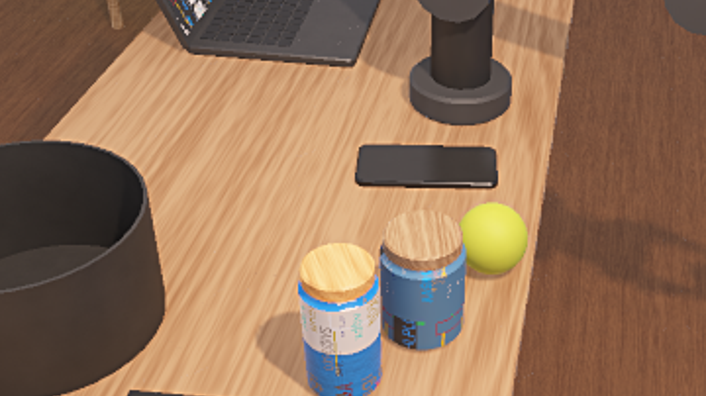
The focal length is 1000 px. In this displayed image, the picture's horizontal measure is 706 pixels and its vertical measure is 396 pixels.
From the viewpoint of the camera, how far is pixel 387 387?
82.3cm

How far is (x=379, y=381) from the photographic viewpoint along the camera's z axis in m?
0.819

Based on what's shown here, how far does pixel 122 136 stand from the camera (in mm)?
1142

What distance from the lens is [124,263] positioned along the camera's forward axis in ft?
2.683

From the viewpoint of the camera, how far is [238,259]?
3.165 ft

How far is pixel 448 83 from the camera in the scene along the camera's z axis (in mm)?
1136

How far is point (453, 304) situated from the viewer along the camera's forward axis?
2.721 feet

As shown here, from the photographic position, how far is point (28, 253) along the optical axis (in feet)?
3.212

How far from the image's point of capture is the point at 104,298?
81.4 centimetres
